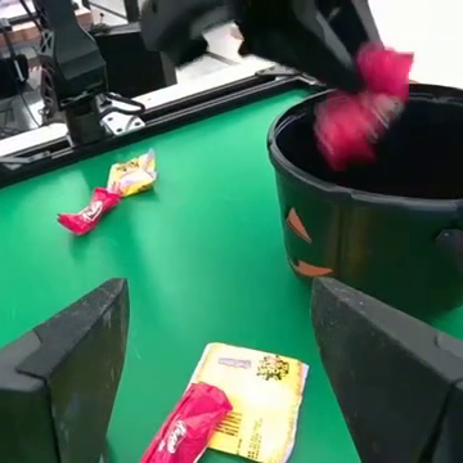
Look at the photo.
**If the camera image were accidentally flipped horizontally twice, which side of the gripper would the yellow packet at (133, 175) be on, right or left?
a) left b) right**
a

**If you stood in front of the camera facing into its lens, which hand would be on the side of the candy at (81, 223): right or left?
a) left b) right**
b

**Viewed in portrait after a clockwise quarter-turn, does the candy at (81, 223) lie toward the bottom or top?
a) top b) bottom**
a

